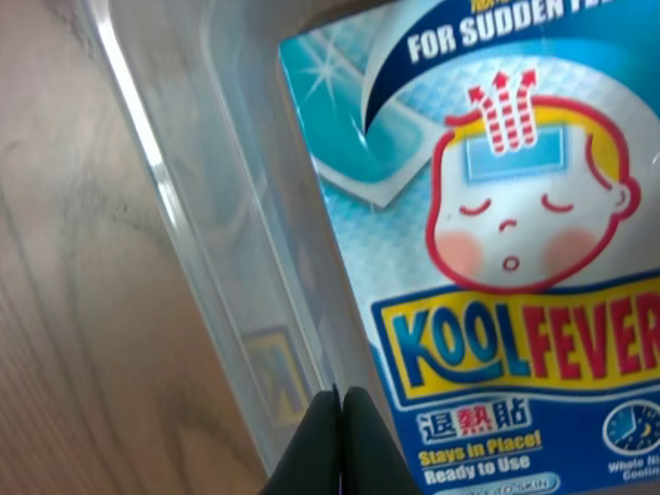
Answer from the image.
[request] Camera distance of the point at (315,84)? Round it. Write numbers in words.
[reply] Thirteen centimetres.
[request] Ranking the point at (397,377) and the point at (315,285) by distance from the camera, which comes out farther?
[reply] The point at (315,285).
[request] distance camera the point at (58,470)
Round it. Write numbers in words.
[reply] Twenty-two centimetres.
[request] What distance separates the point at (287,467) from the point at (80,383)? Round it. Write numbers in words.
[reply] Eighteen centimetres.
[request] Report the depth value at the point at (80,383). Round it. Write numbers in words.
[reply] Twenty-one centimetres.
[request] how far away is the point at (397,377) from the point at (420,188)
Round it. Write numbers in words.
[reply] Six centimetres.
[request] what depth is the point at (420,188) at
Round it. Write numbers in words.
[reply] Fourteen centimetres.
